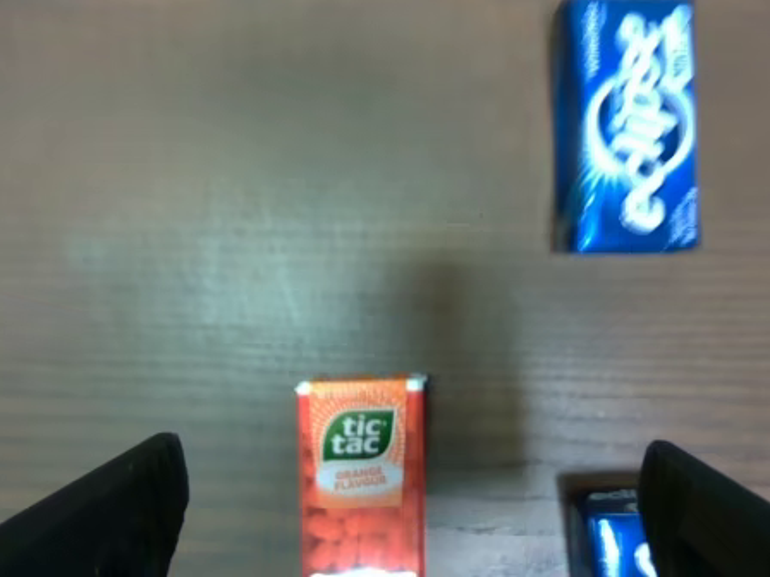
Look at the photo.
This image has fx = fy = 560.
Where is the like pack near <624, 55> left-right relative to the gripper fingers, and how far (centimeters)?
Roughly 6.0 cm to the right for the like pack near <624, 55>.
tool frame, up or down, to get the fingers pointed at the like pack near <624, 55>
In gripper coordinates, pointing straight at the like pack near <624, 55> requires the gripper to move up.
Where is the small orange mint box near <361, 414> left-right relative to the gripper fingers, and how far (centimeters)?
Roughly 1.6 cm to the left for the small orange mint box near <361, 414>.
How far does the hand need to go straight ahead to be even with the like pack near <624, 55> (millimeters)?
About 110 mm along the axis.
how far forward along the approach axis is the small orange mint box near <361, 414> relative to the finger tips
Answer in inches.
About 2.3 in.
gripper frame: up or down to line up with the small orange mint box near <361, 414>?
In the end effector's frame, pointing straight at the small orange mint box near <361, 414> requires the gripper to move down.
